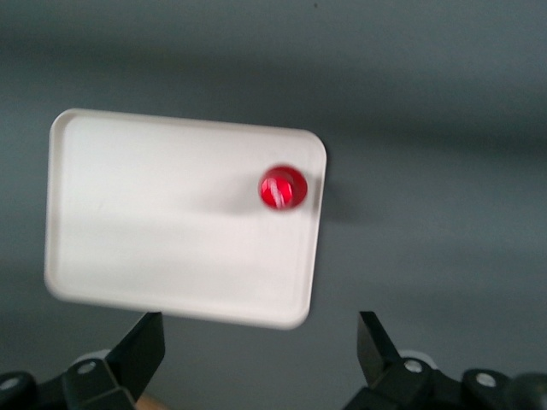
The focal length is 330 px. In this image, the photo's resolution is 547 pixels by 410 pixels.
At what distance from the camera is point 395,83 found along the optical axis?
424 millimetres

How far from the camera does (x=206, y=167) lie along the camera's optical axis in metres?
0.45

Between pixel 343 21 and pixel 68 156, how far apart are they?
41.1 cm

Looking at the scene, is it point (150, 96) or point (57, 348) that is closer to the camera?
point (150, 96)

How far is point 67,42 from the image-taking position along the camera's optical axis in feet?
1.43

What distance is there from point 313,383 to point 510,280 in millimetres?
307

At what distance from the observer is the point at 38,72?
1.451 ft

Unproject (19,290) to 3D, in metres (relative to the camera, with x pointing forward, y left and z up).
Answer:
(0.474, 0.376, -0.125)

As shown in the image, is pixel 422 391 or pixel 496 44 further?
pixel 496 44

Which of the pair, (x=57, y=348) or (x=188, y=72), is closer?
(x=188, y=72)

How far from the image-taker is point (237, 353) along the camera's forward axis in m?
0.47

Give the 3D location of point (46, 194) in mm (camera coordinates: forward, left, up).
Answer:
(459, 325, 15)

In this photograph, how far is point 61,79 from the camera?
1.450 feet

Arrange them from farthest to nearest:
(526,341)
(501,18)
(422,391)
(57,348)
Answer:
(57,348) → (526,341) → (501,18) → (422,391)

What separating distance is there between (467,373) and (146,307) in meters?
0.46

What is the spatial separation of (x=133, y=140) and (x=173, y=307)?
0.783ft

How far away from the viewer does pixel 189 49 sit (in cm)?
43.1

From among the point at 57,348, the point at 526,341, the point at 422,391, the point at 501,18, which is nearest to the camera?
the point at 422,391

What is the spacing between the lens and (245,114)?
1.431 feet

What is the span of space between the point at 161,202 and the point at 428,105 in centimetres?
37.8

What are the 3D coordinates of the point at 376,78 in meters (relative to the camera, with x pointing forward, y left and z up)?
(0.425, -0.128, 0.165)

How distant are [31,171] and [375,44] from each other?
49.9 centimetres

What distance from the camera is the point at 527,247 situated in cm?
43.6
